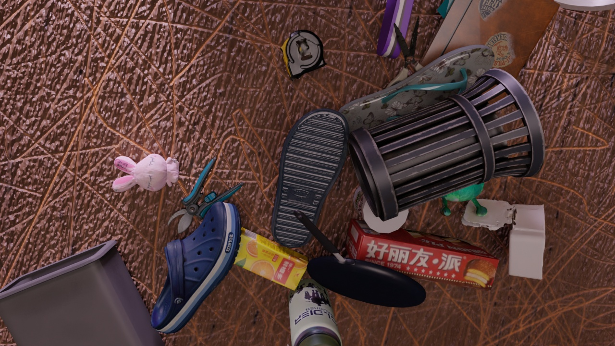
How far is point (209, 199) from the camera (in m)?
0.76
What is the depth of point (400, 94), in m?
0.70
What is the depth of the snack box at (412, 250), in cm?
76.3
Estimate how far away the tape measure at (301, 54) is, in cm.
73.4
